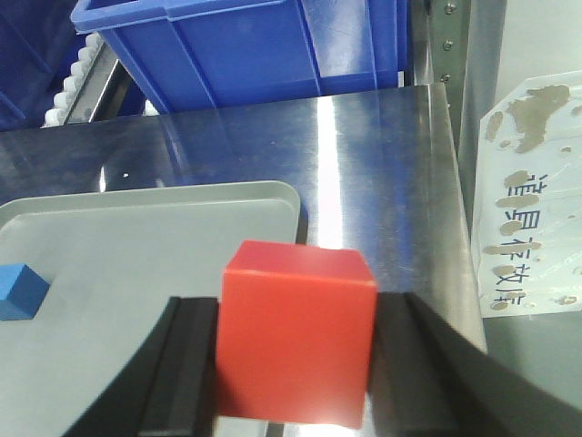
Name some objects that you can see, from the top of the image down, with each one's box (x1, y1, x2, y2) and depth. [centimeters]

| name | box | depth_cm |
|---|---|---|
| blue plastic bin | [71, 0, 406, 113] | 50.9 |
| blue plastic bin | [0, 0, 76, 131] | 70.7 |
| white sign | [472, 72, 582, 317] | 91.8 |
| gray tray | [0, 181, 299, 437] | 41.2 |
| blue block | [0, 263, 49, 320] | 38.1 |

